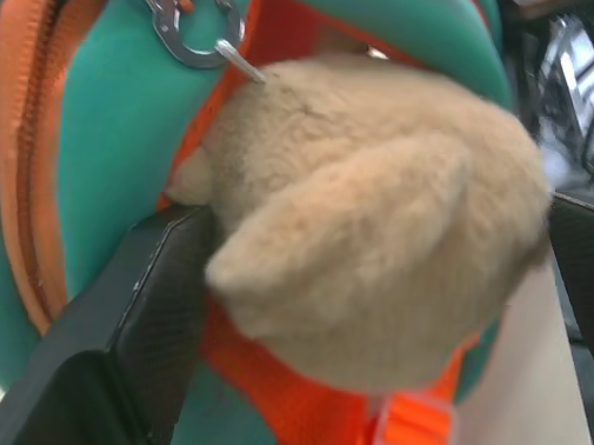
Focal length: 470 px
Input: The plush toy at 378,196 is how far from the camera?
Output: 0.069 m
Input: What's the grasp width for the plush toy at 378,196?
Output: 0.065 m
